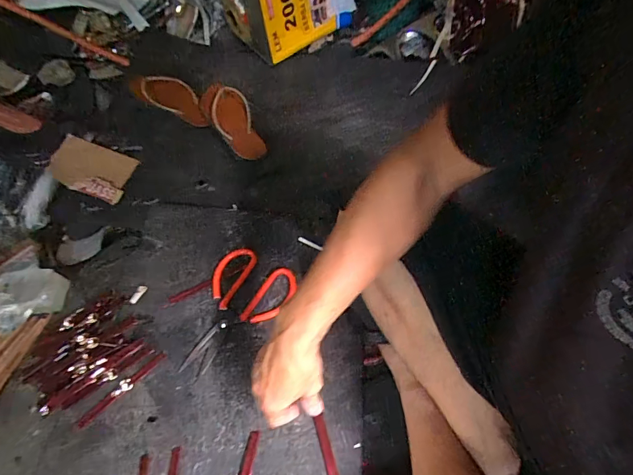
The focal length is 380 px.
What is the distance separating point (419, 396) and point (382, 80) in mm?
699

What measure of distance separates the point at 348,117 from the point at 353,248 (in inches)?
21.40

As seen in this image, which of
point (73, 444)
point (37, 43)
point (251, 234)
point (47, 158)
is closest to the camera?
point (73, 444)

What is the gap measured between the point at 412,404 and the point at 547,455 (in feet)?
0.501

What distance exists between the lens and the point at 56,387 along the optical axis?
22.03 inches

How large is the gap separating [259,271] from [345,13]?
2.625 feet

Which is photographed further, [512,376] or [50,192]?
[50,192]

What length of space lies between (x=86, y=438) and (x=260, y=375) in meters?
0.295

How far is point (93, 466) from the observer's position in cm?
50.6

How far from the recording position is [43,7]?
89.4 centimetres

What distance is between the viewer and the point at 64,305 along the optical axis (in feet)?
2.116

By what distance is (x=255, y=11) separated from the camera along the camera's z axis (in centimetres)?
92.2

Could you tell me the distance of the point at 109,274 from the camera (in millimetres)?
666

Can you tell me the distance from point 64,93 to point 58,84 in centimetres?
2.3

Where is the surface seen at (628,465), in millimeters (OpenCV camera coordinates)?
(310, 227, 378)

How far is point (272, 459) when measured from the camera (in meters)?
0.502

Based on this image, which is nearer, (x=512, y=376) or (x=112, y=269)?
(x=512, y=376)

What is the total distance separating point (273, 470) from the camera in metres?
0.496

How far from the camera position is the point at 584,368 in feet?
1.372

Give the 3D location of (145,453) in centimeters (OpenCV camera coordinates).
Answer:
(-23.1, 29.2, 51.5)

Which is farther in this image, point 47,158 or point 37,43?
point 37,43

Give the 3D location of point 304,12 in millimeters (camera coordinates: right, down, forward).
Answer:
(-31, -560, 950)

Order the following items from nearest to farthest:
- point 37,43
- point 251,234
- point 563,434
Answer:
point 563,434, point 251,234, point 37,43
